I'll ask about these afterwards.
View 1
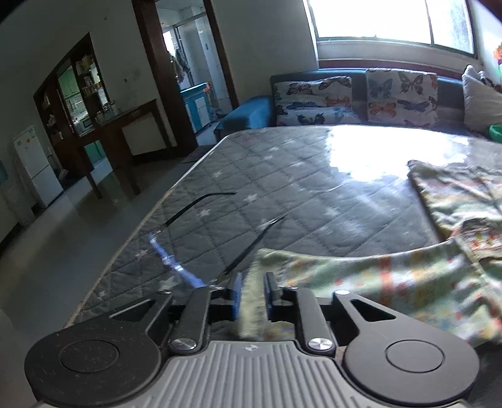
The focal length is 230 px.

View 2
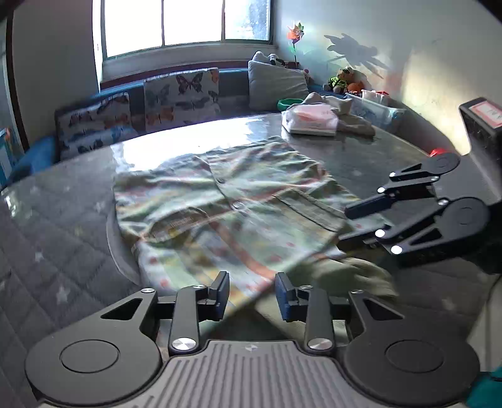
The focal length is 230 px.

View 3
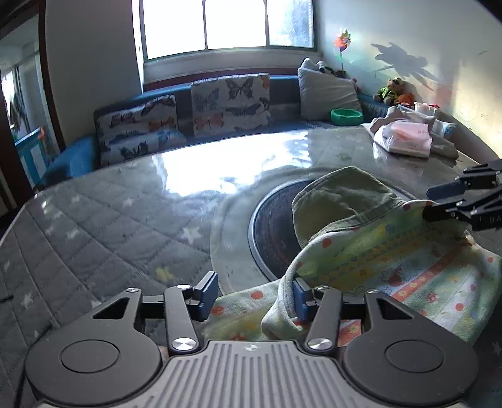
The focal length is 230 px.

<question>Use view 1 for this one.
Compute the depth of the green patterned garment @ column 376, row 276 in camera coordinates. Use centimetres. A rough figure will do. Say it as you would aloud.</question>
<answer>twenty centimetres</answer>
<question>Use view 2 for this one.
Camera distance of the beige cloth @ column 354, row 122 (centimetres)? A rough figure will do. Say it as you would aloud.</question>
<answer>fifty-nine centimetres</answer>
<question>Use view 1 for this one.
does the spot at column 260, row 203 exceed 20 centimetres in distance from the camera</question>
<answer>yes</answer>
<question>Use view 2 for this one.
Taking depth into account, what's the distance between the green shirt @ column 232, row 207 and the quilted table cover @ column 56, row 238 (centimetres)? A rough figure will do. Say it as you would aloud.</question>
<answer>twenty-seven centimetres</answer>
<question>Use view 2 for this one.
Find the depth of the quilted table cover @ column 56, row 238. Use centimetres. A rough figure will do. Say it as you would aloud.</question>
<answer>twenty-six centimetres</answer>
